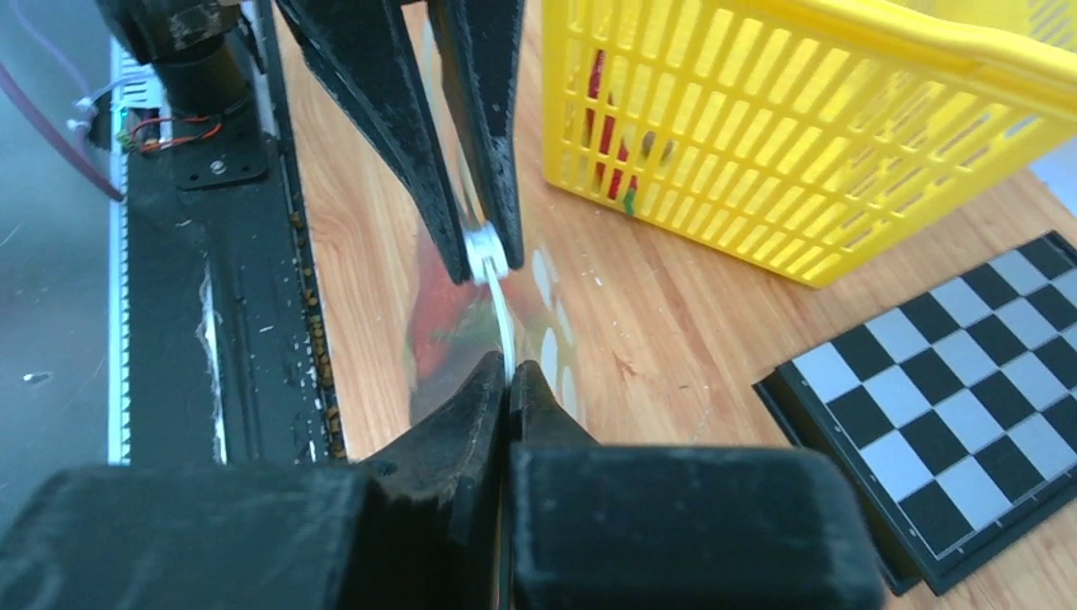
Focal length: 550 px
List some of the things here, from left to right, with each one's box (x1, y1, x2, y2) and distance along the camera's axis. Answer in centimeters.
- yellow plastic basket: [544, 0, 1077, 287], 32.5 cm
- black and white checkerboard: [757, 234, 1077, 593], 37.2 cm

